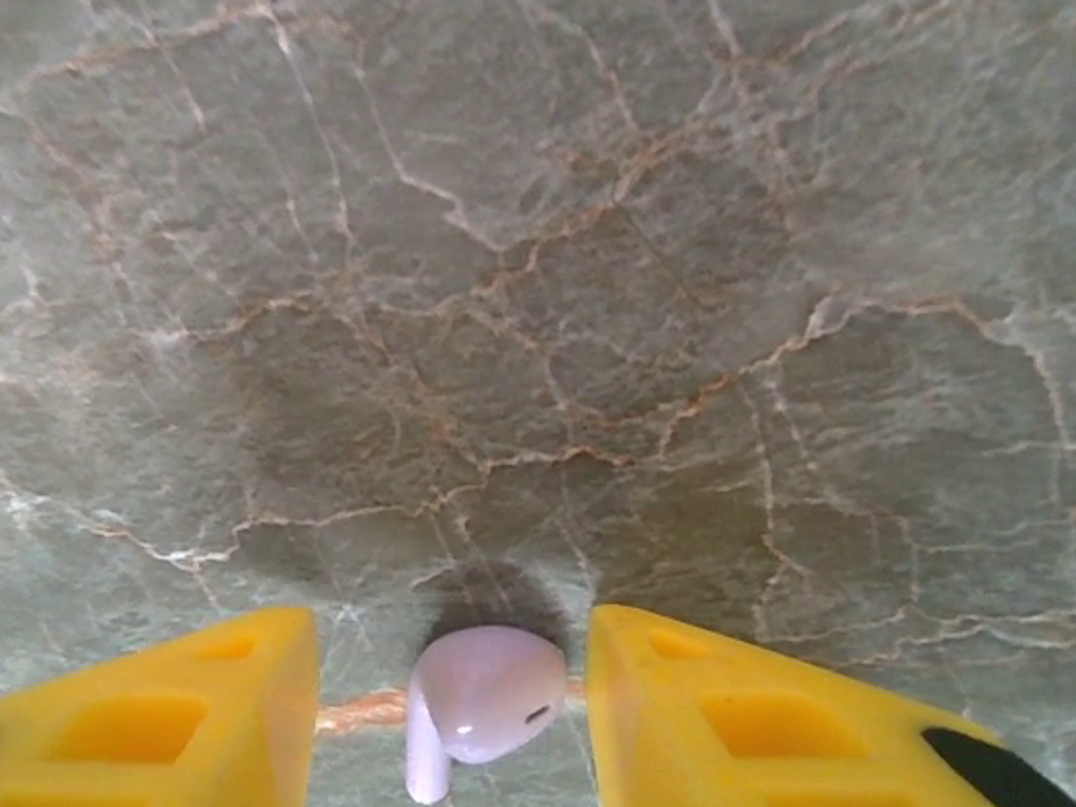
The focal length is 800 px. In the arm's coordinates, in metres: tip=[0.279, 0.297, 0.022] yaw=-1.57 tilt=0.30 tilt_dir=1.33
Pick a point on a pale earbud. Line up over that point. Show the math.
Pale earbud: pixel (488, 685)
Where the gripper would land: (452, 640)
Error right in the image ≈ 0.006 m
Error up in the image ≈ 0.000 m
Image right, in the arm's axes = (cos(yaw), sin(yaw)) = (cos(-1.57), sin(-1.57)) = (0.001, -1.000)
Image up, in the arm's axes = (-sin(yaw), cos(yaw)) = (1.000, 0.001)
Move = error right × image right + error up × image up = 0.006 × (0.001, -1.000) + 0.000 × (1.000, 0.001) = (0.000, -0.006) m
Target = tip + move = (0.279, 0.297) + (0.000, -0.006) = (0.279, 0.291) m
Length of the move = √(0.000² + (-0.006)²) = 0.006 m
Already lined up (within 0.02 m)? 0.006 < 0.02, so yes
